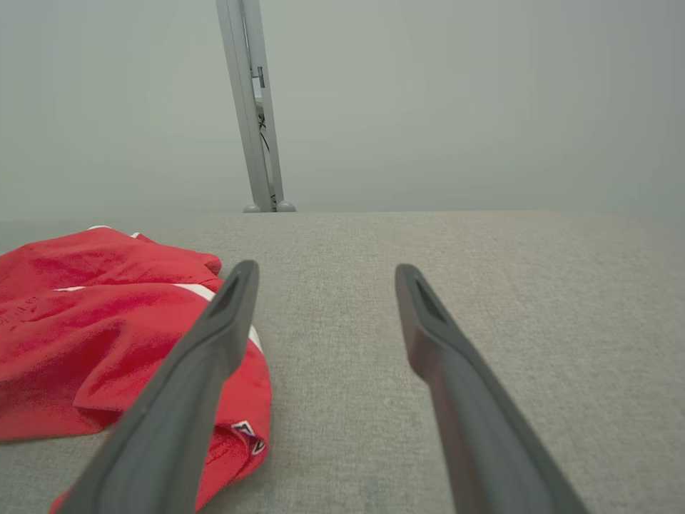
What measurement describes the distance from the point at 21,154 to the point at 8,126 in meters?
0.061

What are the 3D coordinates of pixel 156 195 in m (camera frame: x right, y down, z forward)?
(-0.400, -0.132, 0.734)

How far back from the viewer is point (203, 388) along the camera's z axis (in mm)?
69

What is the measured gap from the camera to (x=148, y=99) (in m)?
0.631

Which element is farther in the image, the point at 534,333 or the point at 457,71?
the point at 457,71

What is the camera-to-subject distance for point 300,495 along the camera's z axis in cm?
16.0

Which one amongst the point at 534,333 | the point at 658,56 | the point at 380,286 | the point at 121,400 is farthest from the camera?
the point at 658,56

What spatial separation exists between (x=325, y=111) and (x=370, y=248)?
0.402 metres

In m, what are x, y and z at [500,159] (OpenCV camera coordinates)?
(0.293, -0.182, 0.654)

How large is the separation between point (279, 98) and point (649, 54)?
0.612 m

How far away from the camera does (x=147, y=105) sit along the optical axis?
2.089 feet

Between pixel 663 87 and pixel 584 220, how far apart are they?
0.396 m

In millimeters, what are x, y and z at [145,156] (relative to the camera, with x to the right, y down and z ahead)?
(-401, -205, 691)

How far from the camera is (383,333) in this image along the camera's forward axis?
0.240 metres

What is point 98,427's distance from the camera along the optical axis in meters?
0.182

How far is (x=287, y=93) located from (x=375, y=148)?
190 mm

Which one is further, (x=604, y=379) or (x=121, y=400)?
(x=604, y=379)

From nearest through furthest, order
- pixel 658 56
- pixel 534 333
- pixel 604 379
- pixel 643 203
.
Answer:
pixel 604 379 < pixel 534 333 < pixel 658 56 < pixel 643 203

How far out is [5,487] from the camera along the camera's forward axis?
0.162m

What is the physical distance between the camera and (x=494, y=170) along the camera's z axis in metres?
0.666

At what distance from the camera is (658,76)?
555mm

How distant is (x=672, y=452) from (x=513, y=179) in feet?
1.902

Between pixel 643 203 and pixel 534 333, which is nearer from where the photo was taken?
pixel 534 333
